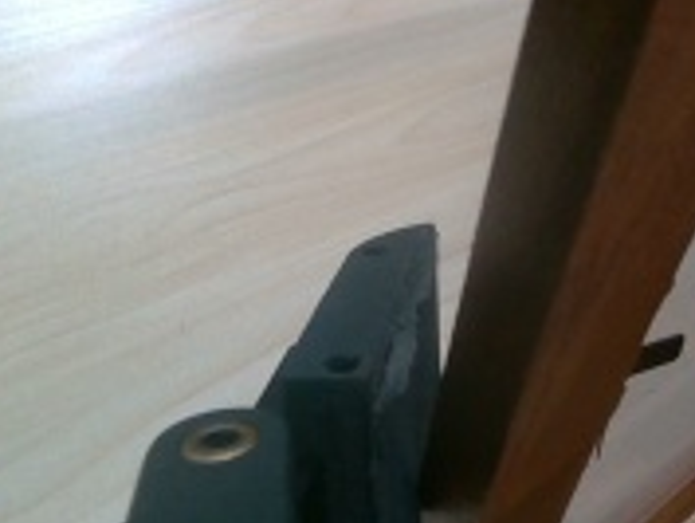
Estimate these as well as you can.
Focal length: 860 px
If I'm looking through this camera, how far away is the spot at 402,147? Tell me briefly.
About 30.8 cm.
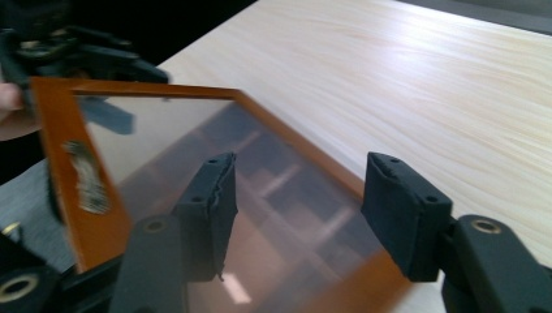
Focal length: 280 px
If I'm looking through this camera, how far away is the spot at 408,149? Tell me briefly.
About 30.3 cm.
